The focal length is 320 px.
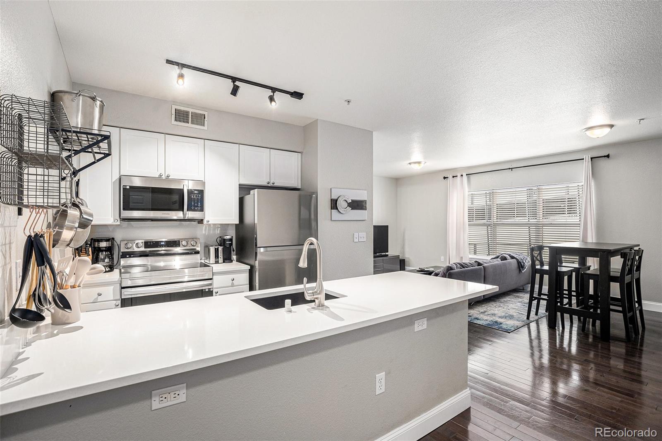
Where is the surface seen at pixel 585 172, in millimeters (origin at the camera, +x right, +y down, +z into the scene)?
(4141, -778, 5238)

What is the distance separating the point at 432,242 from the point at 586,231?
3.14m

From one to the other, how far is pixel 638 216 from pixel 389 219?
16.0ft

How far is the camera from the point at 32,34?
153 cm

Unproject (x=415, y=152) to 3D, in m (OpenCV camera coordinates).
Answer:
(1.46, -1.18, 5.56)

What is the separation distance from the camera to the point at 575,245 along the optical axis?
163 inches

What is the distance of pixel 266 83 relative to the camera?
2.87m

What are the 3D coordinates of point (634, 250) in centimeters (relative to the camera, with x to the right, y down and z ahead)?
(358, 36, 379)

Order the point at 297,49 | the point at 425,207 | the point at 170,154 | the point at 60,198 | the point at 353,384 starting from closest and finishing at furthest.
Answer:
1. the point at 60,198
2. the point at 353,384
3. the point at 297,49
4. the point at 170,154
5. the point at 425,207

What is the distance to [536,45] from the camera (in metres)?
2.24

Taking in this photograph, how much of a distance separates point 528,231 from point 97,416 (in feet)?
22.7

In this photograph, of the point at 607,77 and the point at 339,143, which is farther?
the point at 339,143

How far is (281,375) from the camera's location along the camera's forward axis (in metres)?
1.45

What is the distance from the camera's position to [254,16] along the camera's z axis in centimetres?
195

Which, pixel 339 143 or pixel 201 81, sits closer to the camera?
pixel 201 81

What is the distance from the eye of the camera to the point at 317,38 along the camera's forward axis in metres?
2.17

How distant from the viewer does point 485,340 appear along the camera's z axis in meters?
3.55

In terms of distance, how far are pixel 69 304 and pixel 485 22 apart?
267 centimetres

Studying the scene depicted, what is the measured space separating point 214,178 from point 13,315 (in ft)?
8.58

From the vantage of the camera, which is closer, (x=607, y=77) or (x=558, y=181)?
(x=607, y=77)

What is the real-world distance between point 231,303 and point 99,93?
251 cm

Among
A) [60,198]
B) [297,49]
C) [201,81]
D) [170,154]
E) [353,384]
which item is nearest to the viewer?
[60,198]

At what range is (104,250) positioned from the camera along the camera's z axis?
10.6 feet
